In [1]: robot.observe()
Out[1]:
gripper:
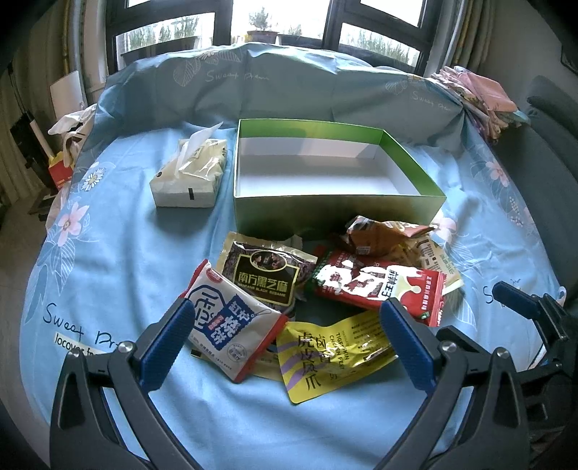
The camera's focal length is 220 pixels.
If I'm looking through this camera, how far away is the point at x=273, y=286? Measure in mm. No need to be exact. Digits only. 176
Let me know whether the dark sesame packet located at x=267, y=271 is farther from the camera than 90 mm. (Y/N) Y
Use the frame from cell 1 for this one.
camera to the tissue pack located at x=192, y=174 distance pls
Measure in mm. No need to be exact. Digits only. 241
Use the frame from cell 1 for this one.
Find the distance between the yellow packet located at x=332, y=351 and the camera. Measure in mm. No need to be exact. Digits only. 157
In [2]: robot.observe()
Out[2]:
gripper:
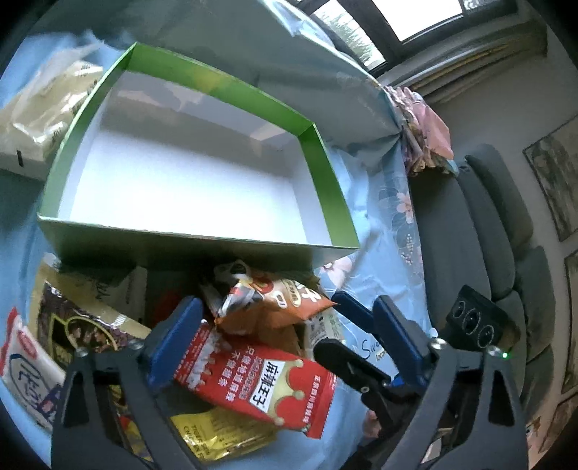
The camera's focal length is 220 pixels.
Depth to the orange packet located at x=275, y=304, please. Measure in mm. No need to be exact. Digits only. 131
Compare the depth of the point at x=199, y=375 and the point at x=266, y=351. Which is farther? point at x=266, y=351
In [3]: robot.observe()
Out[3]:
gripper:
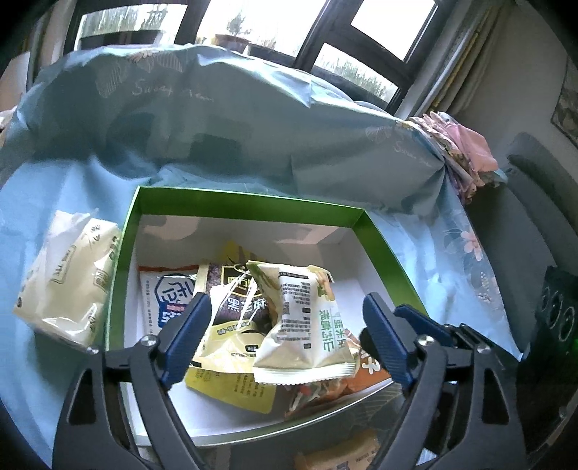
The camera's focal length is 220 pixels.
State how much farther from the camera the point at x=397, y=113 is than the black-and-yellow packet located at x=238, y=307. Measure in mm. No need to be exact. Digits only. 943
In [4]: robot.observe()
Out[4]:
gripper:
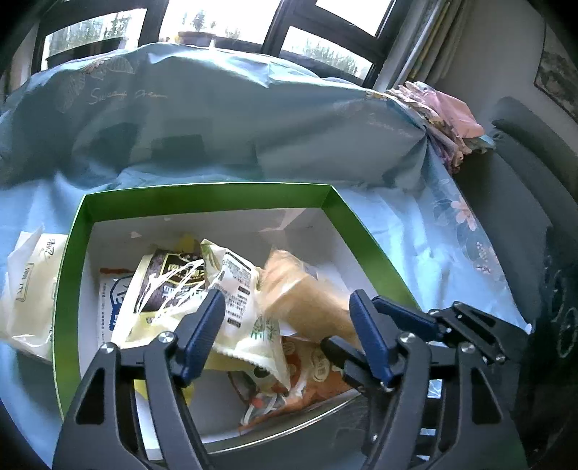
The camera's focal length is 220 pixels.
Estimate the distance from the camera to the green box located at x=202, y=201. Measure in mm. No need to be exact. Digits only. 196
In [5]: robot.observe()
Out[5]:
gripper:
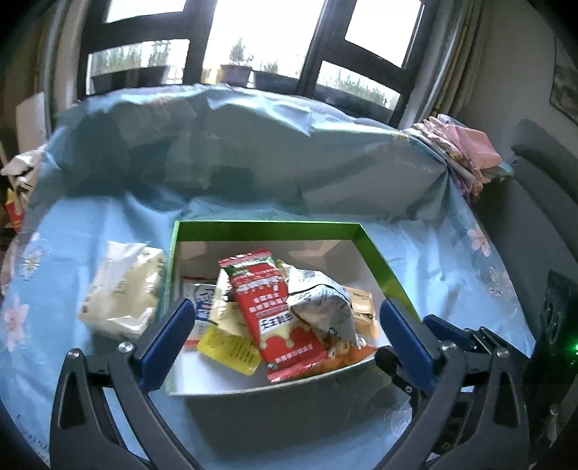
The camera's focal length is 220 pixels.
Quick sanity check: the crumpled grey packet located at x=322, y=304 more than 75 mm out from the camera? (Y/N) Y
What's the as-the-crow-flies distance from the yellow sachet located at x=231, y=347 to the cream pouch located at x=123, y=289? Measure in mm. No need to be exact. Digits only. 126
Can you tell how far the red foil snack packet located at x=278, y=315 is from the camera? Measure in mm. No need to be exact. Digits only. 189
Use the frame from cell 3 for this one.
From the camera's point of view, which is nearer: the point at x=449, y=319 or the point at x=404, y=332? point at x=404, y=332
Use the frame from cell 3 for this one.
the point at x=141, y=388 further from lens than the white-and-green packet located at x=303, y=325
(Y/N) N
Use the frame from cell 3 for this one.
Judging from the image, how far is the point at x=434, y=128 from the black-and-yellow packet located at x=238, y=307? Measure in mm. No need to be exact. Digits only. 809
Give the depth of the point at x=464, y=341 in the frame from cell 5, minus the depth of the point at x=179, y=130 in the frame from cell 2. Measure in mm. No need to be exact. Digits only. -82
